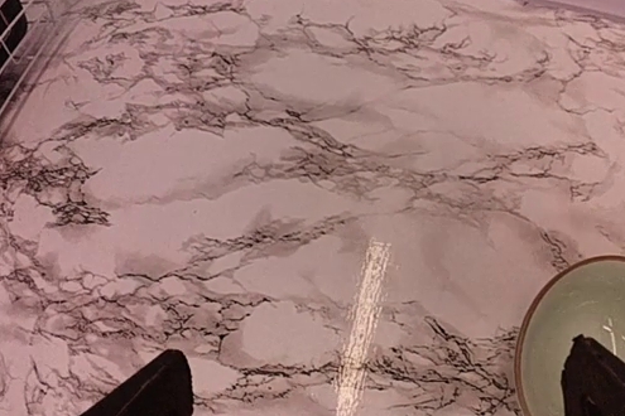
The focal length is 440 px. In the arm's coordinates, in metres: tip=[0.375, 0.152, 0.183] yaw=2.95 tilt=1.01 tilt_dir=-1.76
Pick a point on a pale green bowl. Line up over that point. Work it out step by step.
Pale green bowl: at (615, 300)
Going straight down, the gripper lands at: (378, 391)
Gap right in the image ≈ 0.143 m
Gap up in the image ≈ 0.038 m
Image right, in the arm's axes = (cos(yaw), sin(yaw)) = (cos(2.95), sin(2.95)) = (-0.982, 0.190)
Image up, in the arm's axes = (-sin(yaw), cos(yaw)) = (-0.190, -0.982)
Move = gap right × image right + gap up × image up = 0.143 × (-0.982, 0.190) + 0.038 × (-0.190, -0.982) = (-0.148, -0.010) m
Goal = tip + move = (0.375, 0.152) + (-0.148, -0.010) = (0.227, 0.142) m
Length of the move = √((-0.148)² + (-0.010)²) = 0.148 m
Lined up to begin with (within 0.02 m)? 0.148 ≥ 0.02, so no
